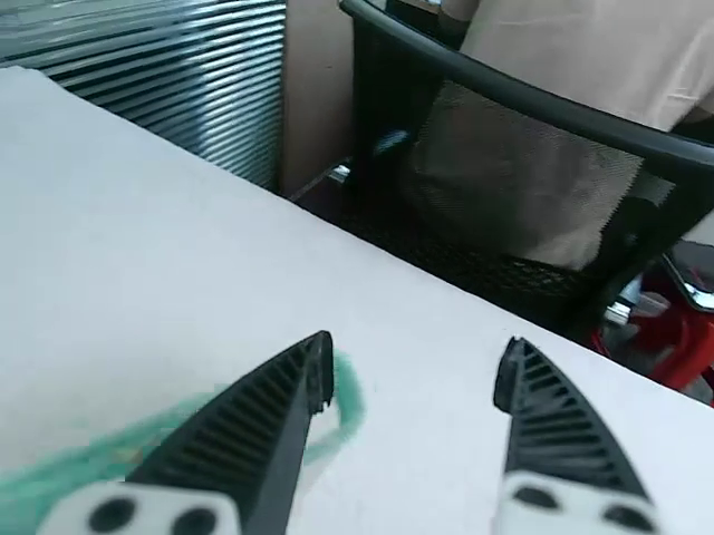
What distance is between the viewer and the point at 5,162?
19.78 inches

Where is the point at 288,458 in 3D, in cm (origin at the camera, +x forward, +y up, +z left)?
(10.0, -3.8, 1.6)

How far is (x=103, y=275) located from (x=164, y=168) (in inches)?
6.80

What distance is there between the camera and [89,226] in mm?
470

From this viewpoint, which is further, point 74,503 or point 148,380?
point 148,380

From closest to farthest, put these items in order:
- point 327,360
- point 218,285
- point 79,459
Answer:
point 327,360, point 79,459, point 218,285

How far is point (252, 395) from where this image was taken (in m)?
0.10

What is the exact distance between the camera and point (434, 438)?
394mm

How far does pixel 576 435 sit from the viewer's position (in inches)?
3.74

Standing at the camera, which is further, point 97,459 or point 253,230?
point 253,230

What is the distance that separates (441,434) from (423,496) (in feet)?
0.18

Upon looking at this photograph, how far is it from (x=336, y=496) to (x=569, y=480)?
0.29 m

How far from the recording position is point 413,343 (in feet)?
1.53

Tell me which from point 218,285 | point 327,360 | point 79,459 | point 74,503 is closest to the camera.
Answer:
point 74,503

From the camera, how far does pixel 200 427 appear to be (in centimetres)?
9.3

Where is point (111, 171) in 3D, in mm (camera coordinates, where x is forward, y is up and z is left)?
(535, 103, 272)

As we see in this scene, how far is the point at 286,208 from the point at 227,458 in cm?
48.9

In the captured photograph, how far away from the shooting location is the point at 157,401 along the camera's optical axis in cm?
36.4

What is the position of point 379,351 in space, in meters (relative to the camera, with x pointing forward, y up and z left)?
(0.449, -0.075, -0.011)

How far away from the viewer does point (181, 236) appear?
1.614 ft

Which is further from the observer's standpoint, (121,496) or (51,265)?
(51,265)

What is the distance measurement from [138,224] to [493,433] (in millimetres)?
378

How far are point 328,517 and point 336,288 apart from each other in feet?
0.71
